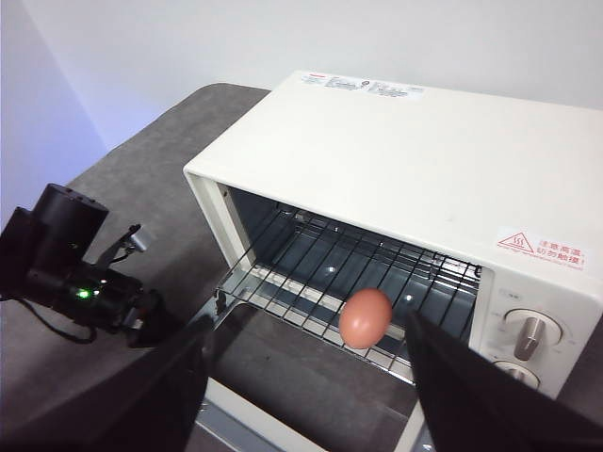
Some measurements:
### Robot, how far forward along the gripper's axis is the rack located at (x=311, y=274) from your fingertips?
36.4 cm

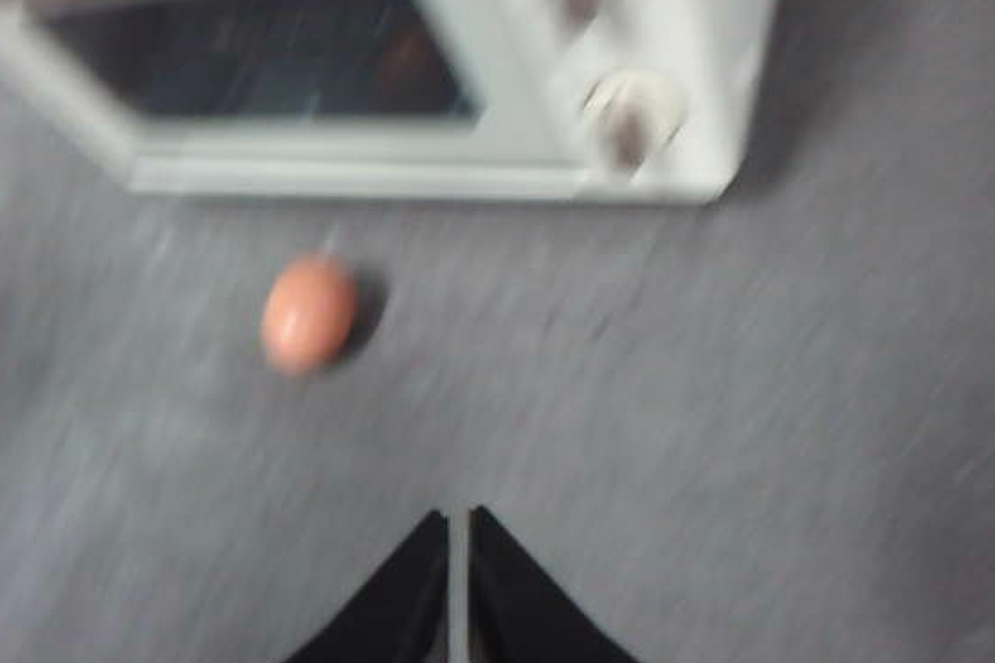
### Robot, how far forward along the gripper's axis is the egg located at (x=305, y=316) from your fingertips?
25.9 cm

